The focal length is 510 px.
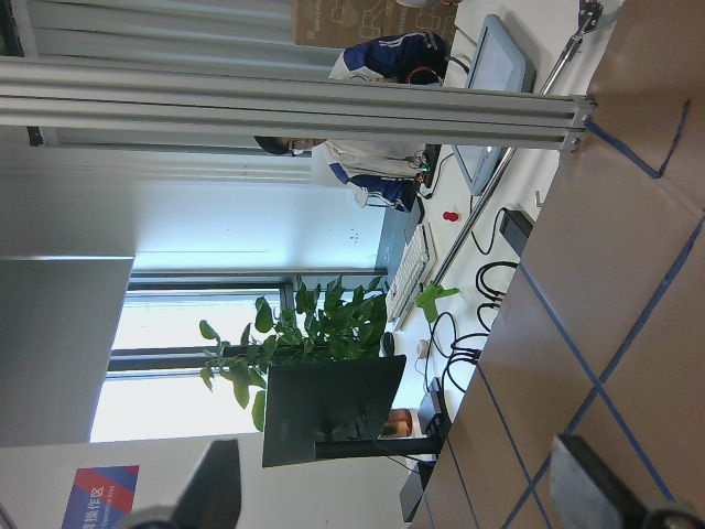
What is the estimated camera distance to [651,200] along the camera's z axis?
542mm

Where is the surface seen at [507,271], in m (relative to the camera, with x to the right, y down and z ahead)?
(0.277, 0.013, 0.932)

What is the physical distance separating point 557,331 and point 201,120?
0.533m

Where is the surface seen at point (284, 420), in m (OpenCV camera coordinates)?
(-0.169, 0.377, 1.240)

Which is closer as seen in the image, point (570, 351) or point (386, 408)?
point (570, 351)

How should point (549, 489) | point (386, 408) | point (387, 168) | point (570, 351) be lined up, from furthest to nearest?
point (387, 168)
point (386, 408)
point (549, 489)
point (570, 351)

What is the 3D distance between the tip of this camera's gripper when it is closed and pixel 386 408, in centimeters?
117.5

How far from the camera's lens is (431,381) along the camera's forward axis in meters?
1.362

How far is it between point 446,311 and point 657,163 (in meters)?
0.781

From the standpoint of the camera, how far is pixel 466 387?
1081 mm

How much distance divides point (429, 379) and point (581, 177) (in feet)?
2.823

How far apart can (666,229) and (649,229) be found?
0.077ft

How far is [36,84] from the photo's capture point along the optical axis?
0.486 meters

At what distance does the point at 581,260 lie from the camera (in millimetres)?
658

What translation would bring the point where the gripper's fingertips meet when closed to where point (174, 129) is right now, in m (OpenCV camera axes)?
(-0.205, -0.202, 0.389)

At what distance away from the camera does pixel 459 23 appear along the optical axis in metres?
1.203

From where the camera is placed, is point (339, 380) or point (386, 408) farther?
point (386, 408)

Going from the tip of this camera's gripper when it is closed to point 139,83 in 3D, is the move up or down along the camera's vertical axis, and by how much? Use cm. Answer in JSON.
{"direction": "up", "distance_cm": 24.0}

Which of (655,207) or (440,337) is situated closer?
(655,207)

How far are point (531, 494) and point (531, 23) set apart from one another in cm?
78.2

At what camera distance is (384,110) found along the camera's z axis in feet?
1.884

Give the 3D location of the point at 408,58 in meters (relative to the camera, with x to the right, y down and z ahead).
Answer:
(0.159, -0.614, 1.530)

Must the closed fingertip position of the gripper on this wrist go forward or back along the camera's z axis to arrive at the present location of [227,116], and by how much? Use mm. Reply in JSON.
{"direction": "forward", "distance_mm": 389}

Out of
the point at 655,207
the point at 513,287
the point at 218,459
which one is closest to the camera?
the point at 218,459

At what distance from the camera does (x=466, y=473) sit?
1.012 m

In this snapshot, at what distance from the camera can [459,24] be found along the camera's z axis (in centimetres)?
120.3

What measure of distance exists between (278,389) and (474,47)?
874 millimetres
